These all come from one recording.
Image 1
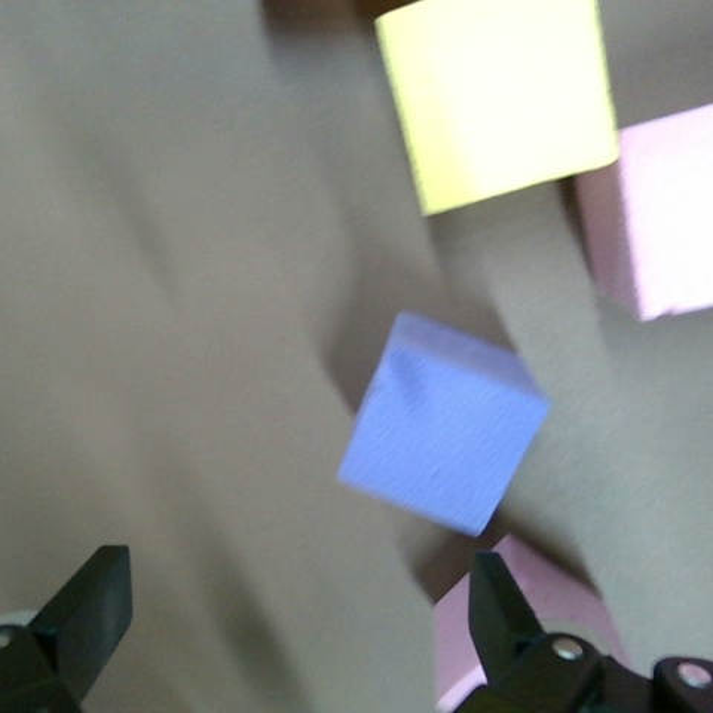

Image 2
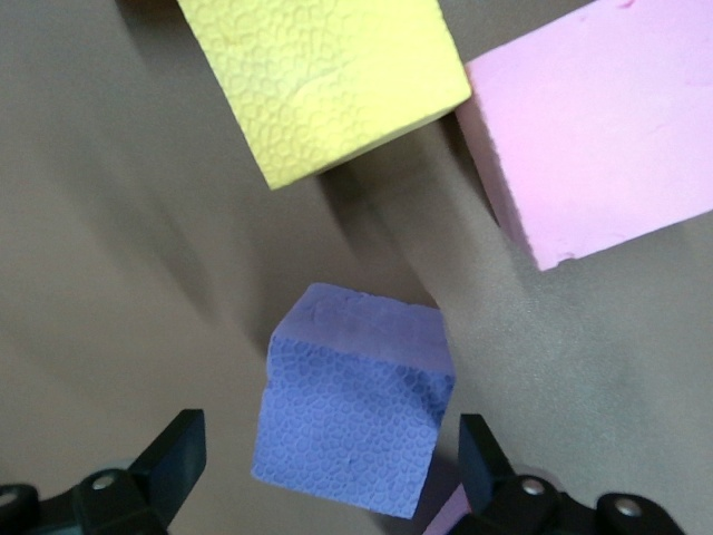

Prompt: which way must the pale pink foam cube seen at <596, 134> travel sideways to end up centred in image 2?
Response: left

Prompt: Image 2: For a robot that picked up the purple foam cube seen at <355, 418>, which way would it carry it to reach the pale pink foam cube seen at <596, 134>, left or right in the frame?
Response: right

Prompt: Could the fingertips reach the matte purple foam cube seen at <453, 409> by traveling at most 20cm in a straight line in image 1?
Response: yes

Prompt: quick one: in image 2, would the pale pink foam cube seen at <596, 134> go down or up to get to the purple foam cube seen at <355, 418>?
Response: down

